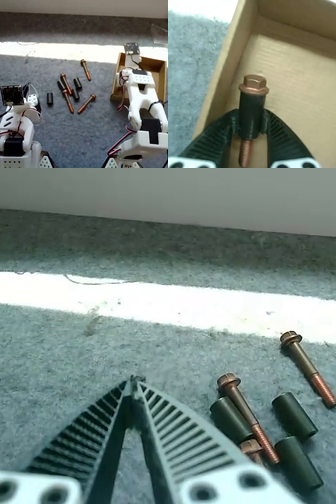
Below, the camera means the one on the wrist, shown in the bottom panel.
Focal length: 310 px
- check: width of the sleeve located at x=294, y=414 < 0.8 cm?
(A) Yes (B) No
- B
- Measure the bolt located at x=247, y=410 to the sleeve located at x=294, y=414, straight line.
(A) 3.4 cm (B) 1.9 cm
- A
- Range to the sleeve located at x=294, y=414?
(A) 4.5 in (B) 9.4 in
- B
